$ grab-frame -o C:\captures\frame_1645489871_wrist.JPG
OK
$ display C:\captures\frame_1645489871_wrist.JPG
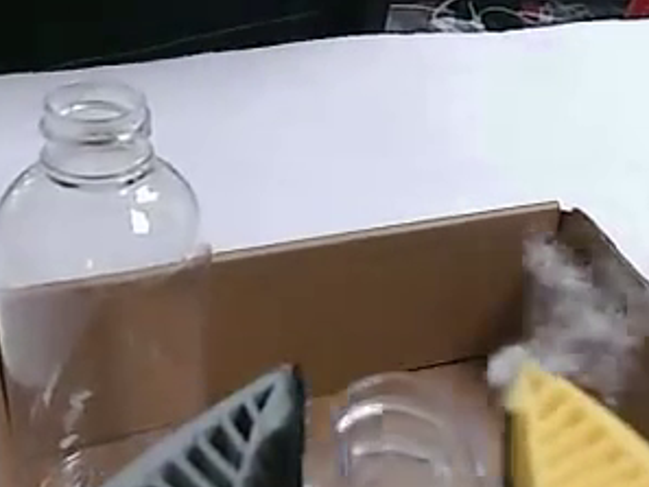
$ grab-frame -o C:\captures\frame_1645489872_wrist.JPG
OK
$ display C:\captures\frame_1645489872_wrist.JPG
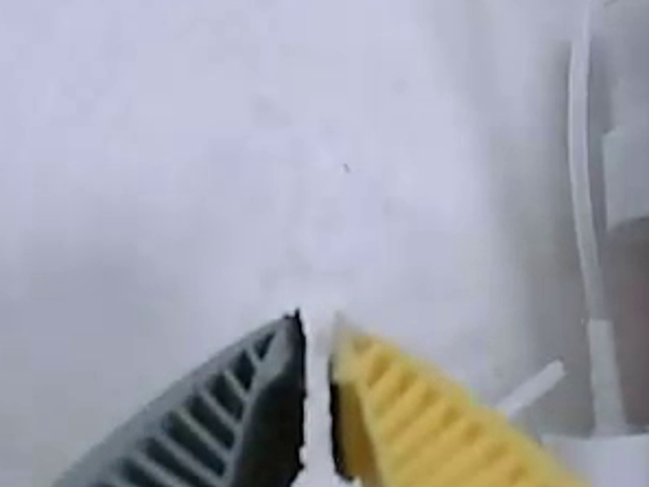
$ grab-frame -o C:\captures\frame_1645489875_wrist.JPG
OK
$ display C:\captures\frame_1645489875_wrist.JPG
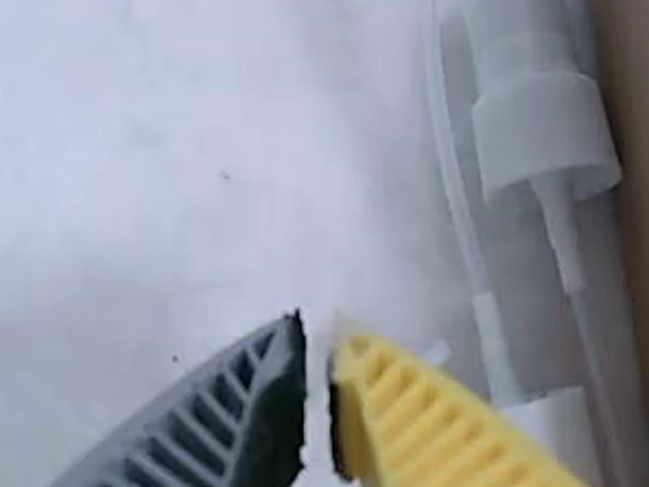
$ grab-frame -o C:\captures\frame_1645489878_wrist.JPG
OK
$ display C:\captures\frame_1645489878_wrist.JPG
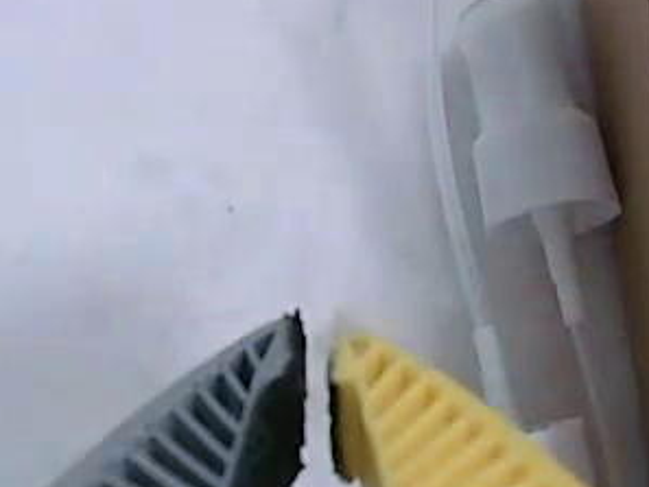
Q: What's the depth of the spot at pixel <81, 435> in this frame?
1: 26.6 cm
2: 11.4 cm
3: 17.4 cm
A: 3
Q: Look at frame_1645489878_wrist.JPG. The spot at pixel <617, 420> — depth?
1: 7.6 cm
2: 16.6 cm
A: 2
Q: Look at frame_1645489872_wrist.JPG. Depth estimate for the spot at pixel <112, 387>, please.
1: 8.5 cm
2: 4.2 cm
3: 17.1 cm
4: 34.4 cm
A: 3
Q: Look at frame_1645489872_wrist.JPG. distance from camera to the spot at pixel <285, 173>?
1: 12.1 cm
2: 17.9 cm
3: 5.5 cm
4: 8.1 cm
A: 2
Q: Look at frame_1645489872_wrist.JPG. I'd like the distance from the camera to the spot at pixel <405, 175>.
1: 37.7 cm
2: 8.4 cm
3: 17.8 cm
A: 3
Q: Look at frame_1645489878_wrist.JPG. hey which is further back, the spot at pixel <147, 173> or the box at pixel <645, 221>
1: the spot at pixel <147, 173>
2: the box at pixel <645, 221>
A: 1
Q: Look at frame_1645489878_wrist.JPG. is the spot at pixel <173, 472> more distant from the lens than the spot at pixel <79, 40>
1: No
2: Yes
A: 1
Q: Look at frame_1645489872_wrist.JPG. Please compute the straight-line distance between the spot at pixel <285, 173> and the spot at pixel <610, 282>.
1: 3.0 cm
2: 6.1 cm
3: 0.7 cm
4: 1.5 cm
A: 2
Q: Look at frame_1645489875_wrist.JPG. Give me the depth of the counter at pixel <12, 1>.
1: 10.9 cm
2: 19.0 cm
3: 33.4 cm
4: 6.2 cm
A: 2
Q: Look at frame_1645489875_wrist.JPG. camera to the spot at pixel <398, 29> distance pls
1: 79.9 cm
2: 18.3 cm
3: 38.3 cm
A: 2
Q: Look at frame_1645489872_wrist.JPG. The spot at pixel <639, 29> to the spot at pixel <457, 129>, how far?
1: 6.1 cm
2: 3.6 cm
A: 2
